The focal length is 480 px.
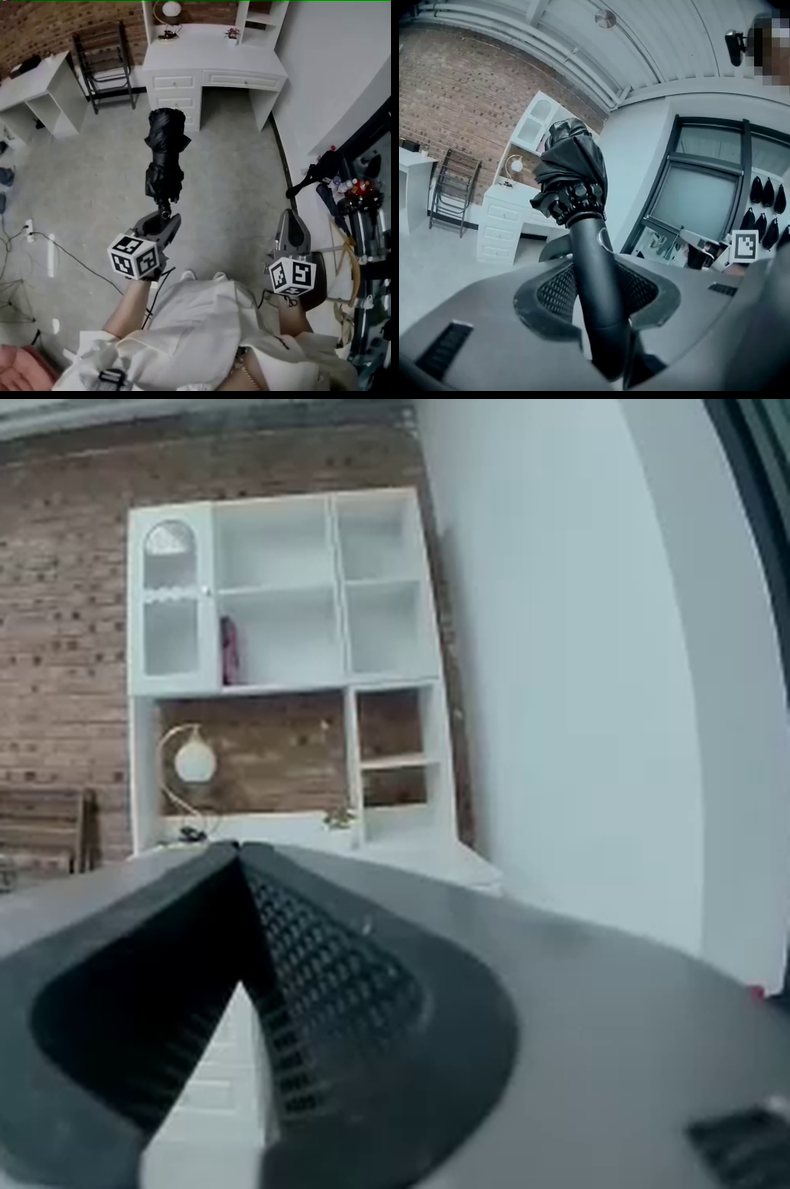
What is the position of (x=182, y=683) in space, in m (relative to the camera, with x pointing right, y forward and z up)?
(-0.647, 1.370, 0.317)

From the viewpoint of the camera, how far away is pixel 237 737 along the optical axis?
1743mm

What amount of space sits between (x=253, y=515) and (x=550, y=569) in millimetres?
1001

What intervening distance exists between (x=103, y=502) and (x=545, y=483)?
5.629ft

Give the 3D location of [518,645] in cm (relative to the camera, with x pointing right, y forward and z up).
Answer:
(36.2, 136.9, 40.0)

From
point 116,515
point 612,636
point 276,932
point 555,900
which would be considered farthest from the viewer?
point 116,515

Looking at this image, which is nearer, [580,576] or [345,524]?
[580,576]

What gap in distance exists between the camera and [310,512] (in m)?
1.45

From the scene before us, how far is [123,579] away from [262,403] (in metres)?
1.02

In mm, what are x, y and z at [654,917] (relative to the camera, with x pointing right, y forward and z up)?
(493, 963, -250)

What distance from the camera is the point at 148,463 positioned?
1490 mm

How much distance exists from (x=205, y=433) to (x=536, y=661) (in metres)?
1.65

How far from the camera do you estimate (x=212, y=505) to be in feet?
4.26

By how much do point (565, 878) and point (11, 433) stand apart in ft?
9.07

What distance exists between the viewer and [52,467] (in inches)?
54.69

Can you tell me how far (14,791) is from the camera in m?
1.57

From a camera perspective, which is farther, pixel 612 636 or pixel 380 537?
pixel 380 537

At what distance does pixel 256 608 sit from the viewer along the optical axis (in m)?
1.58

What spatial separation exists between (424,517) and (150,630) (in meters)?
1.21

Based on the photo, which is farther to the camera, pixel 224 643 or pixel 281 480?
pixel 281 480

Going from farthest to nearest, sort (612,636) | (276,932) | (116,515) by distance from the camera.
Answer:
(116,515) > (612,636) > (276,932)

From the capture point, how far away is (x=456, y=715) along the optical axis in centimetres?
188.4

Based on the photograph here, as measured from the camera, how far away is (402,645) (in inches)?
68.47
